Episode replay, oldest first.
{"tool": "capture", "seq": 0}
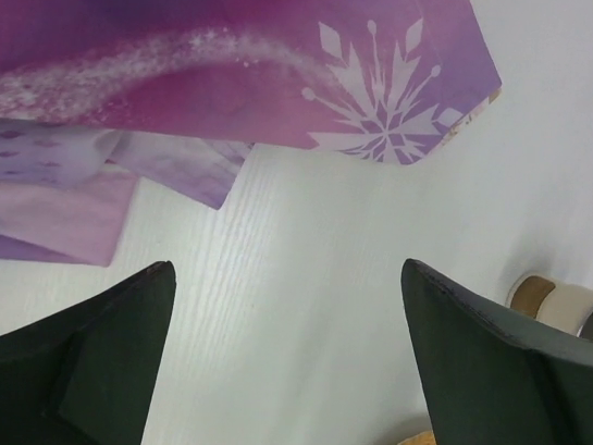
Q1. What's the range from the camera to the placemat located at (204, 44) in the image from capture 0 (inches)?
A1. 9.3

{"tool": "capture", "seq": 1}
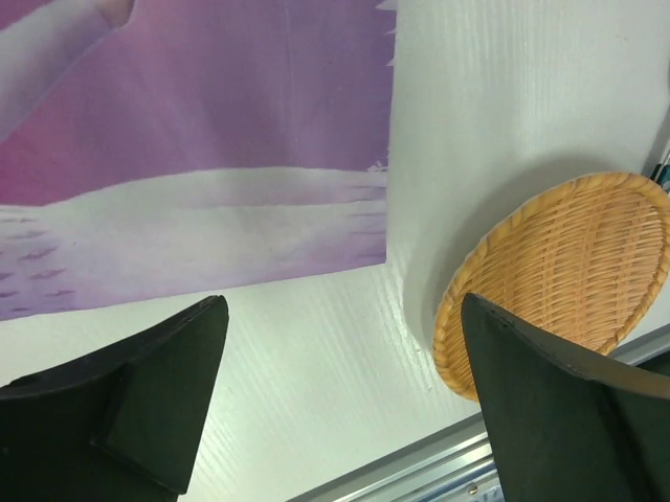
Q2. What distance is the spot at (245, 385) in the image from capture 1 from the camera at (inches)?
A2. 9.7

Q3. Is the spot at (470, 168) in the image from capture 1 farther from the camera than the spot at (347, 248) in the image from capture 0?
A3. No

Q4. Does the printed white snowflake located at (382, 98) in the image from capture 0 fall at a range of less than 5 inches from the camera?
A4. No

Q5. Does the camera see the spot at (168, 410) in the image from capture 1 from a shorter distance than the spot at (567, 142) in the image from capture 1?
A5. Yes

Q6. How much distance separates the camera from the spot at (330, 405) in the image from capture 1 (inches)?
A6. 11.0

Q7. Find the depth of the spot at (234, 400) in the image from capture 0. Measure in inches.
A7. 14.0

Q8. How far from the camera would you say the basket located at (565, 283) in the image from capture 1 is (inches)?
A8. 10.7

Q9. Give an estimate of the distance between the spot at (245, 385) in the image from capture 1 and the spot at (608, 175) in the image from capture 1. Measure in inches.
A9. 9.3

